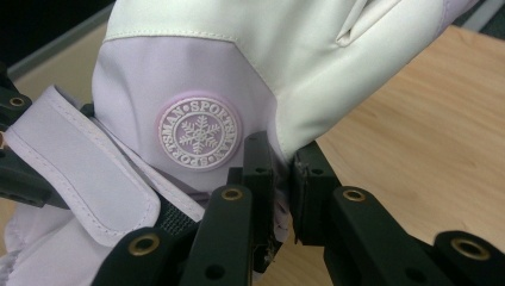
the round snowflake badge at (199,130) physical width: 2.6 centimetres.
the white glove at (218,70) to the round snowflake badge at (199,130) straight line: 2.0 centimetres.
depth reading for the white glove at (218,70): 7.9 centimetres.
